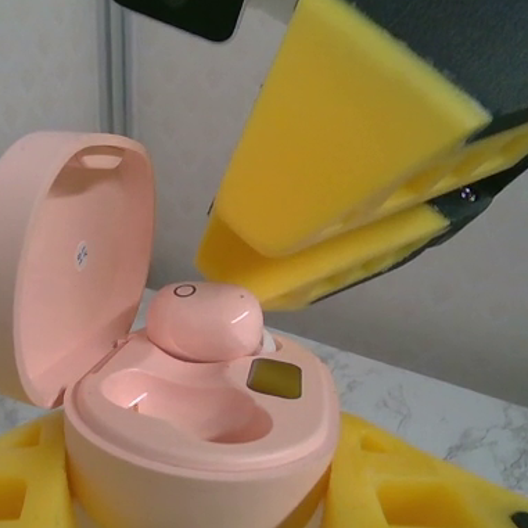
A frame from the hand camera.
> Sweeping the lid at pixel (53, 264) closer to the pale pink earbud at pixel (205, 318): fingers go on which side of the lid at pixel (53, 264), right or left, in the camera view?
left
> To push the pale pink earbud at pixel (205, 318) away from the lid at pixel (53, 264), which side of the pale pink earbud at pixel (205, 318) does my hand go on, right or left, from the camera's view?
left
